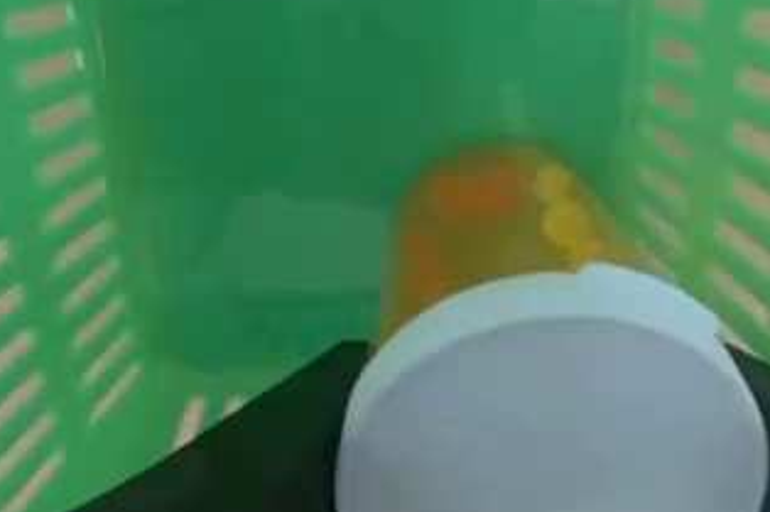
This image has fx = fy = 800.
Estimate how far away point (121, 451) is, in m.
0.145
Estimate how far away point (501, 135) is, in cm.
13.8
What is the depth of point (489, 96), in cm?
13.6
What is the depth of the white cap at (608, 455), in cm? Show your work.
Real span ≈ 4.3 cm
Edge pixels: (338, 494), (763, 433)
Span in the image = √((763 − 338)² + (494 − 433)²) = 429 px
Distance from the camera = focal length × real span ÷ span in the image = 800 × 4.3 ÷ 429 = 8.0 cm
